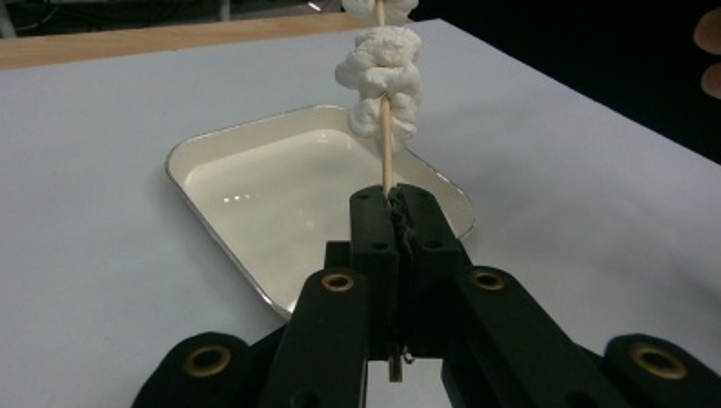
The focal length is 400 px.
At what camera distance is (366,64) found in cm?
10.6

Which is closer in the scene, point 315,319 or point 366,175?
point 315,319

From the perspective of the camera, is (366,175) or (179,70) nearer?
(366,175)

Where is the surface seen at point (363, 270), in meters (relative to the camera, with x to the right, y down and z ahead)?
(0.000, 0.013, 0.079)

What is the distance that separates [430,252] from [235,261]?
0.436 feet

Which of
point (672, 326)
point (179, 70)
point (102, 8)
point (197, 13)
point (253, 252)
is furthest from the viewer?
point (197, 13)

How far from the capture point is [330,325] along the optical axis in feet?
0.202

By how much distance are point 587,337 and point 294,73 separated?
31.0 centimetres

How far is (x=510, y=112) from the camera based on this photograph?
411mm

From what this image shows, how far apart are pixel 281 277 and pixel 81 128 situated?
175 millimetres

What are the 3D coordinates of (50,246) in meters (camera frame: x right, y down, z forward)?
(-0.153, 0.021, 0.189)

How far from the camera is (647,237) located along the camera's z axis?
0.304 m

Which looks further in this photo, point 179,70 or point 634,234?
point 179,70

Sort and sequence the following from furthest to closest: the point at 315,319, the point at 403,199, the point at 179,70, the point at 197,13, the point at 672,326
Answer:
the point at 197,13
the point at 179,70
the point at 672,326
the point at 403,199
the point at 315,319

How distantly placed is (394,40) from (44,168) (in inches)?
8.96

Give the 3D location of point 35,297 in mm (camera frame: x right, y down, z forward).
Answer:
(-144, 42, 170)

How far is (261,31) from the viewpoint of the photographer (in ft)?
1.529

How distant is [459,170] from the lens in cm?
31.5

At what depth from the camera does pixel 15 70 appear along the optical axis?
0.284 m

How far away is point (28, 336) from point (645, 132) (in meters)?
0.561

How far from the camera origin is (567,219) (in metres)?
0.298

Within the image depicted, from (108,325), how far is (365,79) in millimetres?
154

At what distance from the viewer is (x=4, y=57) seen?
1.060ft
